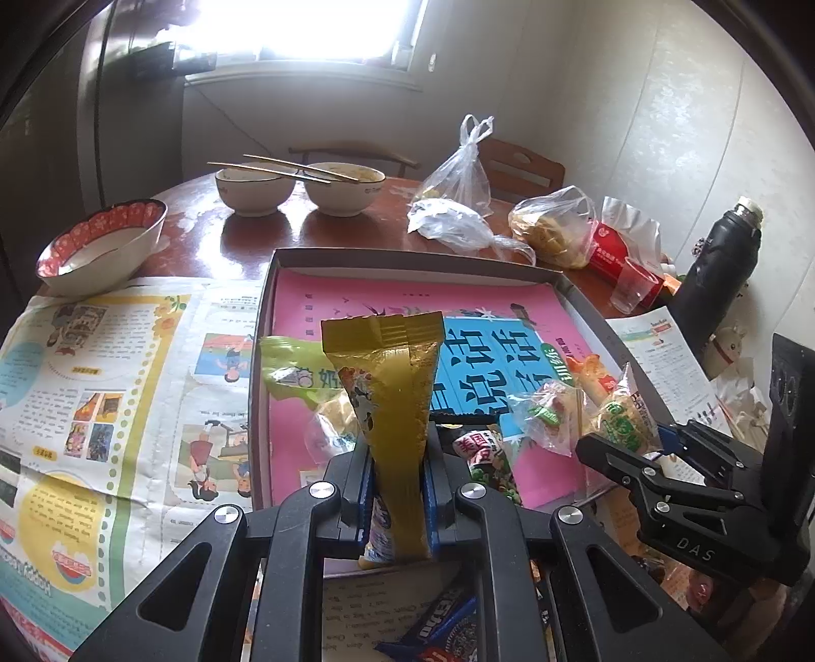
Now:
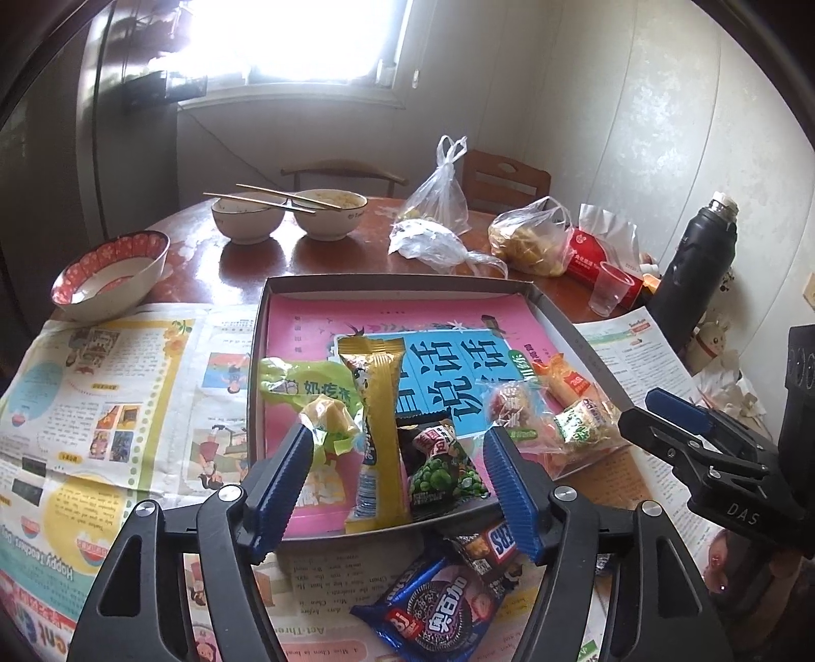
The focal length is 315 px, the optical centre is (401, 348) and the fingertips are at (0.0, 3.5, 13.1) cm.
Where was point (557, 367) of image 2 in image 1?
[592, 366]
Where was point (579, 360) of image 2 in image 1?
[611, 359]
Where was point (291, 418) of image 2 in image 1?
[304, 417]
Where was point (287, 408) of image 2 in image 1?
[299, 404]
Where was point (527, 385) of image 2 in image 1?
[562, 384]
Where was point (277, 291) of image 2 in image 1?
[286, 265]
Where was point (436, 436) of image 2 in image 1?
[482, 442]
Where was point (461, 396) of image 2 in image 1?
[495, 393]
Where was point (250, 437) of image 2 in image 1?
[252, 436]
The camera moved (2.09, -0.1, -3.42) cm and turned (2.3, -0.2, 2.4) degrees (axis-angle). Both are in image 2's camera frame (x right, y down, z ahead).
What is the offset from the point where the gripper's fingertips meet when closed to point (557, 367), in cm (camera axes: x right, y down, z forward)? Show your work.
Same point in image 1: (592, 366)
Lens distortion: too large to triangulate
Depth by eye ~ 25.5 cm
Right of the camera ~ 13.8 cm
Down from the camera ~ 1.7 cm
From the fingertips = (right, down, depth) - fingertips = (13.8, 1.7, 25.5) - (0.0, 3.5, 13.1) = (13.8, -1.8, 12.4) cm
Is that point where the fingertips would close? no
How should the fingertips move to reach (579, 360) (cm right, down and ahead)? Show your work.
Same point in image 1: (611, 359)
Lens distortion: too large to triangulate
Depth by eye ~ 29.2 cm
Right of the camera ~ 18.6 cm
Down from the camera ~ 1.3 cm
From the fingertips = (right, down, depth) - fingertips = (18.6, 1.3, 29.2) - (0.0, 3.5, 13.1) = (18.6, -2.2, 16.1) cm
Is that point where the fingertips would close? no
